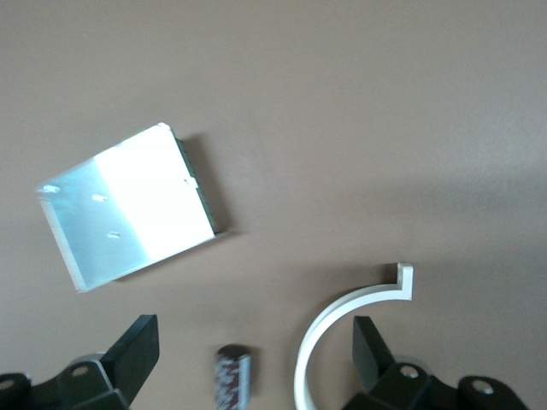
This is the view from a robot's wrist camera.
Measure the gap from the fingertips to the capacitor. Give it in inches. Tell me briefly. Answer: Around 5.2 inches, I'd say.
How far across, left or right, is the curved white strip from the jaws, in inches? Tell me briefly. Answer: 3.3 inches right, more or less.
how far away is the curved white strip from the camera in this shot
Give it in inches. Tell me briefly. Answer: 10.1 inches, roughly.
